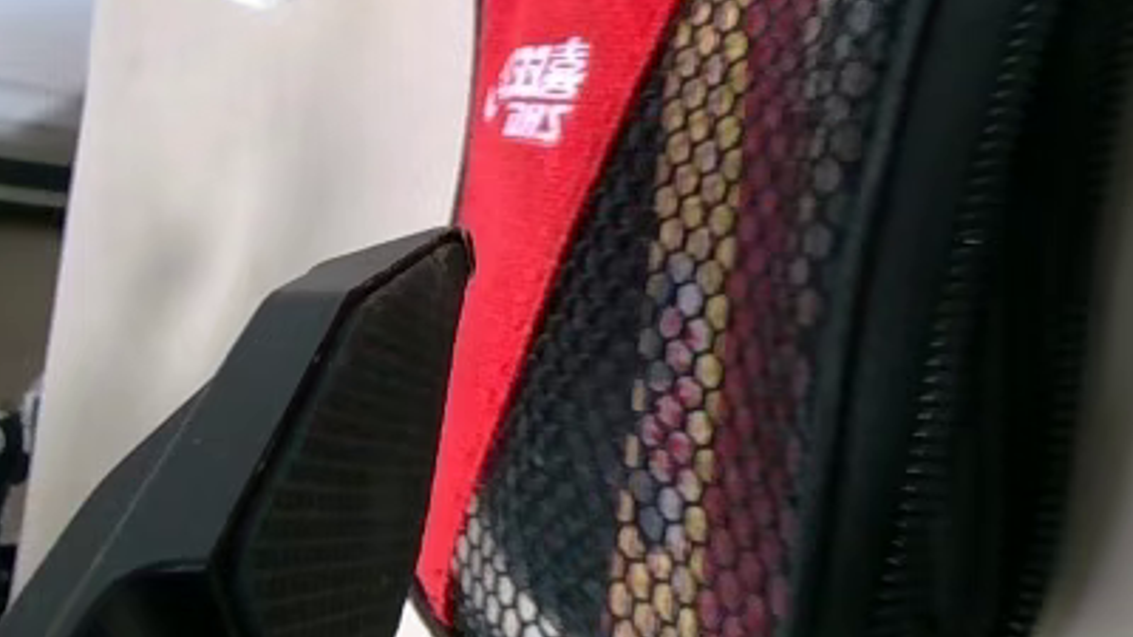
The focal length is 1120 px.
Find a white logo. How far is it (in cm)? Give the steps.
Pixel: (545, 75)
Edges: (513, 140), (554, 44)
Span in pixels = √((554 − 513)² + (140 − 44)²) = 104 px
Physical span ≈ 1.6 cm
Depth = focal length × physical span ÷ span in pixels = 1120 × 1.6 ÷ 104 = 17.2 cm
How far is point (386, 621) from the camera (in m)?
0.081
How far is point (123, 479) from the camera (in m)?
0.063
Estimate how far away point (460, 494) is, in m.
0.160
